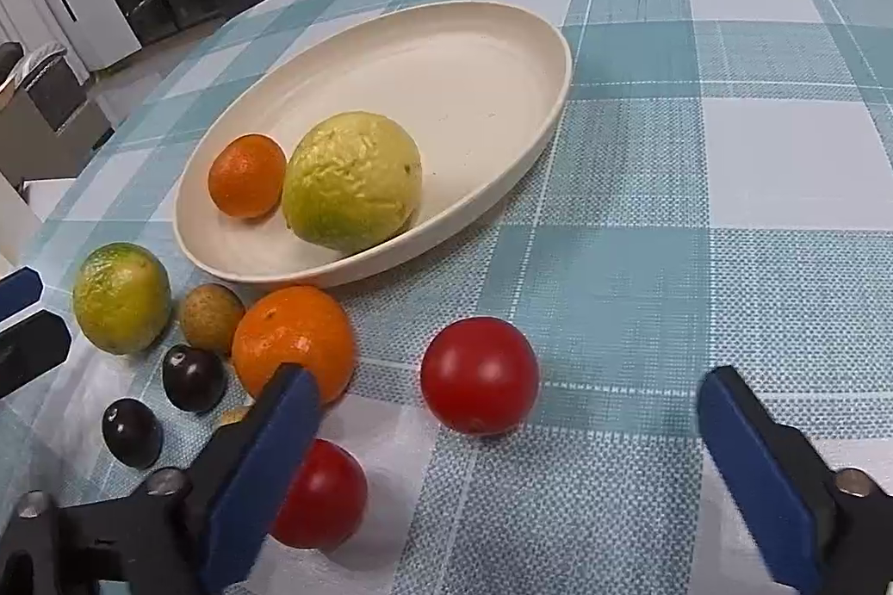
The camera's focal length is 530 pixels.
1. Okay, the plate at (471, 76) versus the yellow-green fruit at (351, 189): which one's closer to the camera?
the yellow-green fruit
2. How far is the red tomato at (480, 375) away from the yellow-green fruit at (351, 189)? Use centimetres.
about 7.7cm
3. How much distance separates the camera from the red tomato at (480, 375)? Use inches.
about 4.9in
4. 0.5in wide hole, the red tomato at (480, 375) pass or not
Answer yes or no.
no
